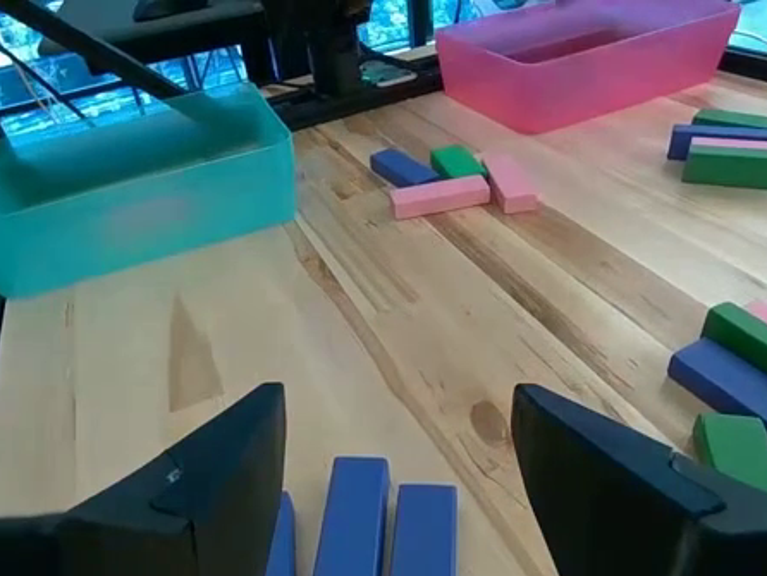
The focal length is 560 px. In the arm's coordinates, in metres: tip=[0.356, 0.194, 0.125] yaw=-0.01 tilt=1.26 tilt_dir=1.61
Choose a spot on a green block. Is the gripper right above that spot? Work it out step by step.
Green block: at (764, 346)
Spot straight below the gripper: below the picture
Gap right in the picture ~ 0.160 m
Gap up in the picture ~ 0.117 m
Picture right, in the arm's axes = (cos(yaw), sin(yaw)) = (cos(-0.01), sin(-0.01)) = (1.000, -0.010)
Picture up, in the arm's axes = (-sin(yaw), cos(yaw)) = (0.010, 1.000)
Move = gap right * picture right + gap up * picture up = 0.160 * (1.000, -0.010) + 0.117 * (0.010, 1.000) = (0.161, 0.115) m
Target = tip + move = (0.356, 0.194) + (0.161, 0.115) = (0.517, 0.309) m
Length of the move = sqrt(0.161**2 + 0.115**2) = 0.198 m
Lined up (within 0.02 m)? 0.198 >= 0.02, so no
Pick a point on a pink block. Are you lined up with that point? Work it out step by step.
Pink block: at (449, 195)
Spot straight below the gripper: below the picture
Gap right in the picture ~ 0.038 m
Gap up in the picture ~ 0.317 m
Picture right, in the arm's axes = (cos(yaw), sin(yaw)) = (cos(-0.01), sin(-0.01)) = (1.000, -0.010)
Picture up, in the arm's axes = (-sin(yaw), cos(yaw)) = (0.010, 1.000)
Move = gap right * picture right + gap up * picture up = 0.038 * (1.000, -0.010) + 0.317 * (0.010, 1.000) = (0.041, 0.317) m
Target = tip + move = (0.356, 0.194) + (0.041, 0.317) = (0.397, 0.511) m
Length of the move = sqrt(0.041**2 + 0.317**2) = 0.320 m
Lined up (within 0.02 m)? 0.320 >= 0.02, so no
